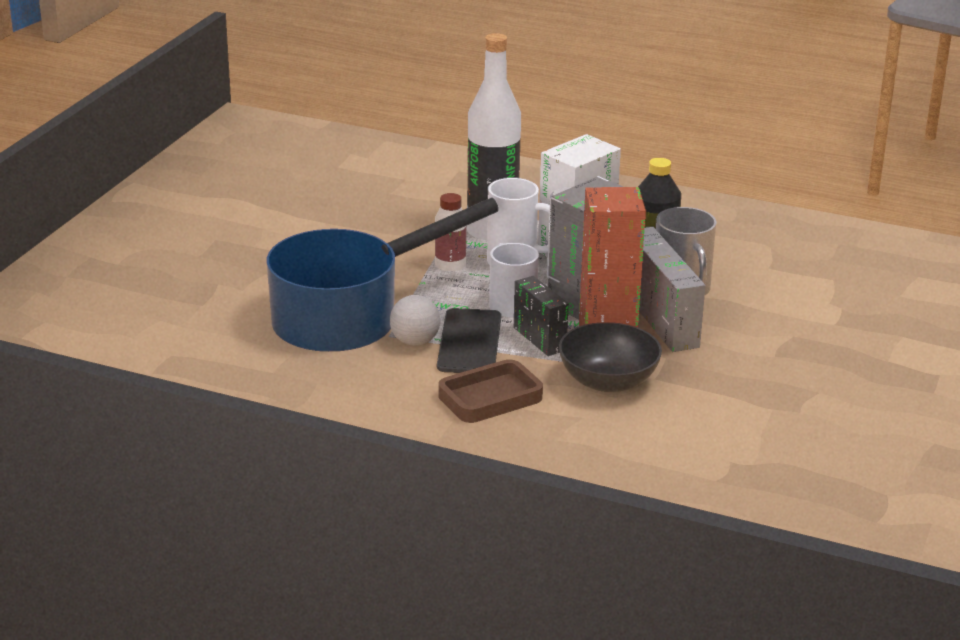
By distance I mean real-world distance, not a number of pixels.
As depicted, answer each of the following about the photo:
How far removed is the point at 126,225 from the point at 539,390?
76.0 cm

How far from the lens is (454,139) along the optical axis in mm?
4499

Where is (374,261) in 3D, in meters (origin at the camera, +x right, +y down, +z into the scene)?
(-0.144, -0.080, 2.456)

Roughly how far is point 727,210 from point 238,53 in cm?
253.1

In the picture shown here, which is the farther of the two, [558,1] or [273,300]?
[558,1]

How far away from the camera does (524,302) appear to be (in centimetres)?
237.6

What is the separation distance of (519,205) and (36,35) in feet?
9.65

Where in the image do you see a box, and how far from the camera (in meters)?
(670, 294), 2.347 meters

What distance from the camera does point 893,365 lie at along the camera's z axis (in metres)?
2.35

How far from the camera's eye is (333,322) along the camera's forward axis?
7.674ft

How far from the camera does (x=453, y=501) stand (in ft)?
5.77

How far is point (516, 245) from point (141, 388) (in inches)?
29.51

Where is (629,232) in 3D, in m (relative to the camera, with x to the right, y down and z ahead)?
(0.190, -0.111, 2.289)

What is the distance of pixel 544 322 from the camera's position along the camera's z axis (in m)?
2.34

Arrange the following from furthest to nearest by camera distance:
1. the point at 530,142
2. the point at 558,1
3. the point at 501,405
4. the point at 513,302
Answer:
1. the point at 558,1
2. the point at 530,142
3. the point at 513,302
4. the point at 501,405

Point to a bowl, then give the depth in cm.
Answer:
(609, 355), 234.4 cm

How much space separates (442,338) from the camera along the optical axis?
7.807 ft

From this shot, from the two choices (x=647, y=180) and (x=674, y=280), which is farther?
(x=647, y=180)

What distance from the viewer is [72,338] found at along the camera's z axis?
7.815 ft
